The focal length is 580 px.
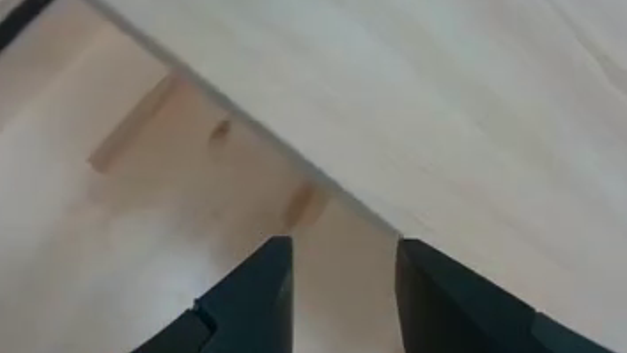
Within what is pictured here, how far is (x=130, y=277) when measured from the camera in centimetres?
32.6

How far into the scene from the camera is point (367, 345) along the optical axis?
1.251 feet

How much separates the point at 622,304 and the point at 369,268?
0.17 meters

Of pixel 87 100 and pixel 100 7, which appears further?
pixel 87 100

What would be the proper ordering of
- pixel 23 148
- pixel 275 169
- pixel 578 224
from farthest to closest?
pixel 275 169 → pixel 23 148 → pixel 578 224

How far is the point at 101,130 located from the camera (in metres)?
0.34

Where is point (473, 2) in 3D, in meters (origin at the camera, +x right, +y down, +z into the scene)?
(0.075, -0.082, 0.269)

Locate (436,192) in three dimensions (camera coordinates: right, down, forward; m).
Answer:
(0.049, 0.006, 0.234)

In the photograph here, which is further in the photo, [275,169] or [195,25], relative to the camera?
[275,169]

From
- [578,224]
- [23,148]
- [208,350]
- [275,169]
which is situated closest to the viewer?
[208,350]

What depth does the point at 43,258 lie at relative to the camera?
30.9 centimetres

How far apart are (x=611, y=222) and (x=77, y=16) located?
1.059 ft

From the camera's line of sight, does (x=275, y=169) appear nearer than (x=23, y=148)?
No

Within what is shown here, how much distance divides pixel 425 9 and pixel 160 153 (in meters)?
0.18

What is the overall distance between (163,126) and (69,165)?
0.06m

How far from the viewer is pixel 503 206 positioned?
246 millimetres

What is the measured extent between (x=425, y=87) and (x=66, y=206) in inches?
8.27

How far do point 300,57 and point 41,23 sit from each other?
0.20 meters

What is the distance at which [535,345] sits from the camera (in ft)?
0.22

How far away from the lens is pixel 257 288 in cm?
8.2

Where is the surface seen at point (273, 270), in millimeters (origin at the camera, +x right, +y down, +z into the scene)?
(-6, 14, 88)

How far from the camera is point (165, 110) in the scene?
14.20 inches

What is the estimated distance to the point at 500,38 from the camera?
10.67 inches
